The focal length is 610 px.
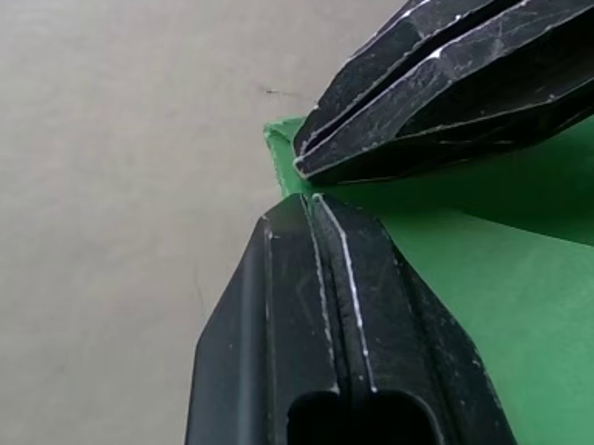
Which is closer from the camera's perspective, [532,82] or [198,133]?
[532,82]

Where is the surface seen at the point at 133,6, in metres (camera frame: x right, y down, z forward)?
(-0.035, -0.047, 0.127)

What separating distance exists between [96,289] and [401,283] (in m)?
0.050

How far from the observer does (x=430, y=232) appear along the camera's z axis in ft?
0.344

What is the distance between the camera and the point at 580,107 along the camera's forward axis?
98 mm

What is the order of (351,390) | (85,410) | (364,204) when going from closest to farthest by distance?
(351,390) < (85,410) < (364,204)

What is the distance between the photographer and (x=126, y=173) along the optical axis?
4.23 inches

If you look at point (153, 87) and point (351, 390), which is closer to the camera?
point (351, 390)

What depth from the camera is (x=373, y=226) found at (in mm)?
85

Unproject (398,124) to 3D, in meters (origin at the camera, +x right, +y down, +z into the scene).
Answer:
(0.015, -0.015, 0.094)

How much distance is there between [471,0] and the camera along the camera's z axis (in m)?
0.093

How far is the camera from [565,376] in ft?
0.292

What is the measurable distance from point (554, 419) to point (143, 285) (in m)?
0.063

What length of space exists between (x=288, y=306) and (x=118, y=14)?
0.285ft

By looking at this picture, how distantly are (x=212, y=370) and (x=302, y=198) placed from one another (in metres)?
0.042

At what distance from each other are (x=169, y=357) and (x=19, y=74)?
0.063 metres

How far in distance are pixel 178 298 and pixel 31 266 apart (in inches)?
0.95

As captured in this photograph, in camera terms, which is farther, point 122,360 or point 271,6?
point 271,6

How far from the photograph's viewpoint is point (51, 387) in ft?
0.289

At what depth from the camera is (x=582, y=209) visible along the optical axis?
11.2cm

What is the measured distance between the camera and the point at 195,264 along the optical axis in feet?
0.331

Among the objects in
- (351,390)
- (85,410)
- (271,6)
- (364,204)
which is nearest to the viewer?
(351,390)

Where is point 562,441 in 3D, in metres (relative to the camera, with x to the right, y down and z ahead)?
(0.035, 0.029, 0.085)
